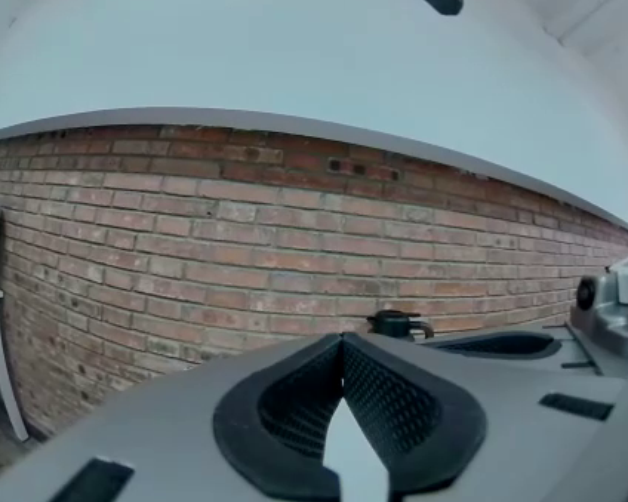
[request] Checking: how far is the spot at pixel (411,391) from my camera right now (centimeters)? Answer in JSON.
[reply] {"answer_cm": 6.4}
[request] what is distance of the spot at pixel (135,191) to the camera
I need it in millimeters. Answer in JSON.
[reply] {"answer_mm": 581}
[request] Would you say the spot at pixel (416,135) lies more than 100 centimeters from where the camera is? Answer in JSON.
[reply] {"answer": false}
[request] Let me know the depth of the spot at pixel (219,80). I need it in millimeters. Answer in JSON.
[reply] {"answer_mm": 454}
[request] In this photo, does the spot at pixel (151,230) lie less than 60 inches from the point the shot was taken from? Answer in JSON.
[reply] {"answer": true}
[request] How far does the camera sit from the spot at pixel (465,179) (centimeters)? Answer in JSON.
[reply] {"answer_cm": 65.4}
